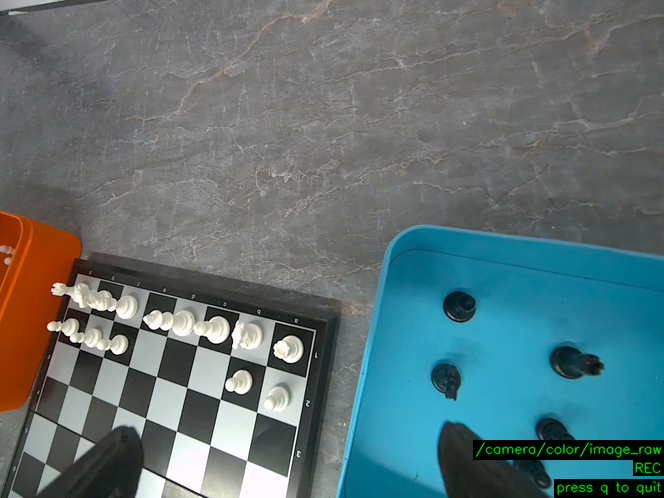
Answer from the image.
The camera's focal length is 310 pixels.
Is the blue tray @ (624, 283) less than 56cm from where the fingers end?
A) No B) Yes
B
